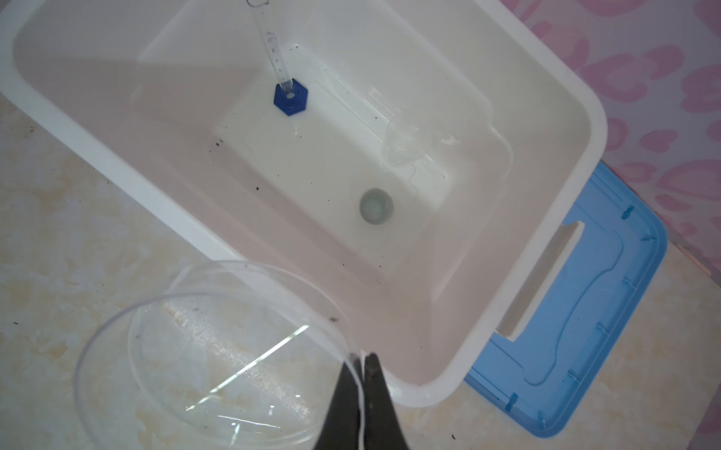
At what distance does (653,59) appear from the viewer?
268 mm

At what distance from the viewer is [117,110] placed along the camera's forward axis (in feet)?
0.634

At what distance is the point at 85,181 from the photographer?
29.3 cm

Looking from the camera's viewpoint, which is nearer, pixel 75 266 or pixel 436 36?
pixel 436 36

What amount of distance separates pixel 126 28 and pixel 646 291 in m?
0.659

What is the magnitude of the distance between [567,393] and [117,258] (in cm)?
59.8

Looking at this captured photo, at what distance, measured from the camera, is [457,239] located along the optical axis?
0.239 metres

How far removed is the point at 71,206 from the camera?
0.953 ft

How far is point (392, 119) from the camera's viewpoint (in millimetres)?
324

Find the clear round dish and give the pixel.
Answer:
(218, 351)

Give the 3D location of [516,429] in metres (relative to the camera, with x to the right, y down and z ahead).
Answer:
(0.215, 0.260, 0.343)

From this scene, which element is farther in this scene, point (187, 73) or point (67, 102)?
point (187, 73)

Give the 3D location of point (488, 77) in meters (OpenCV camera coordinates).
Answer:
(0.105, -0.112, 0.203)

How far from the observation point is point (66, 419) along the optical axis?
0.923ft

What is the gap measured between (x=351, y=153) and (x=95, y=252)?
1.046ft

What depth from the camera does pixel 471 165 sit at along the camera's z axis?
0.285 m

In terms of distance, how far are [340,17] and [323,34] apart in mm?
39

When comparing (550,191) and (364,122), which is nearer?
(550,191)
